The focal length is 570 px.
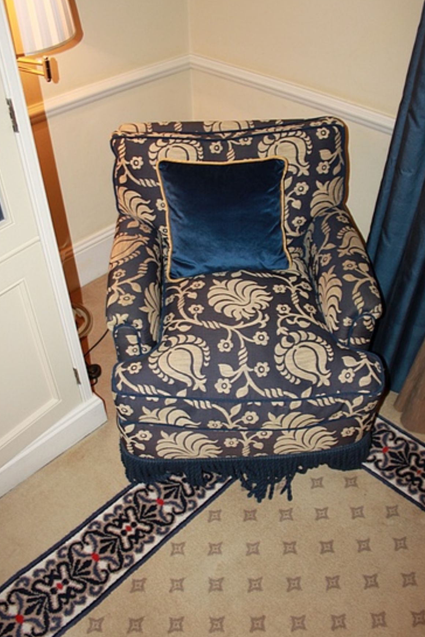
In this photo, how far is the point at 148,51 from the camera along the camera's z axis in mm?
2345

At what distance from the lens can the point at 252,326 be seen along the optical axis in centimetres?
162

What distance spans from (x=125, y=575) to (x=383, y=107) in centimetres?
173

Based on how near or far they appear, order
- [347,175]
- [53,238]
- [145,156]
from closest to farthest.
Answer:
[53,238], [145,156], [347,175]

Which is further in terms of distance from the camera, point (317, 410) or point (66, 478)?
point (66, 478)

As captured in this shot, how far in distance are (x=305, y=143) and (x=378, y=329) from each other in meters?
0.71

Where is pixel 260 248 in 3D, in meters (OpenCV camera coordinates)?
(0.15, -0.22, 1.82)

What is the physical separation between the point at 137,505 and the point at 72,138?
4.64 ft

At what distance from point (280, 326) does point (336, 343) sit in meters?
0.17

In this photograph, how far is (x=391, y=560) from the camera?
1.65 m

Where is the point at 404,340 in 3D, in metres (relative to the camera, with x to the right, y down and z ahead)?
(0.66, 0.08, 1.97)

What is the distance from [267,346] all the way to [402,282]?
0.58m

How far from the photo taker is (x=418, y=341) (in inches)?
75.6

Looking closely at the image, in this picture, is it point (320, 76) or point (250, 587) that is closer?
point (250, 587)

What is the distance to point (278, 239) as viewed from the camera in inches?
72.2

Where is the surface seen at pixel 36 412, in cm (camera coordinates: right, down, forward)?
(-55, 30, 179)

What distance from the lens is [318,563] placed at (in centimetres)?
164

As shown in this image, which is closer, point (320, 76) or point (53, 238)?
point (53, 238)

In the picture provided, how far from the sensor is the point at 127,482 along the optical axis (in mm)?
1847

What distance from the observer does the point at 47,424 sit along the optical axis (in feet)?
6.06

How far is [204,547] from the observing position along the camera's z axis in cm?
169

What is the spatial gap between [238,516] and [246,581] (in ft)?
0.66

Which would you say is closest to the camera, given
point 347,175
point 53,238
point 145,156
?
point 53,238
